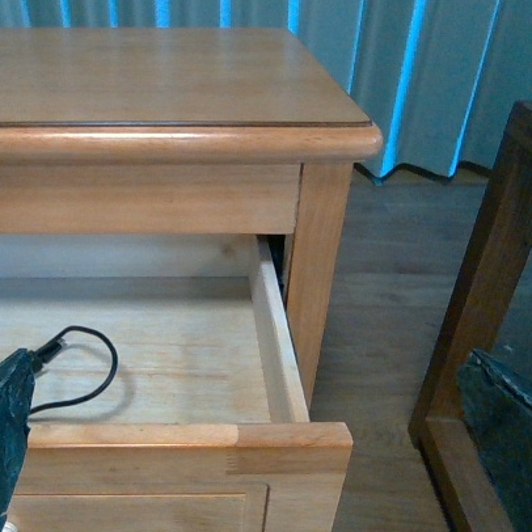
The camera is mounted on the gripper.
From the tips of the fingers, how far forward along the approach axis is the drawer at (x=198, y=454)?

approx. 93 mm

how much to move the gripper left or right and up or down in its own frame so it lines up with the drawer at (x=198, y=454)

6 mm left / 146 mm down

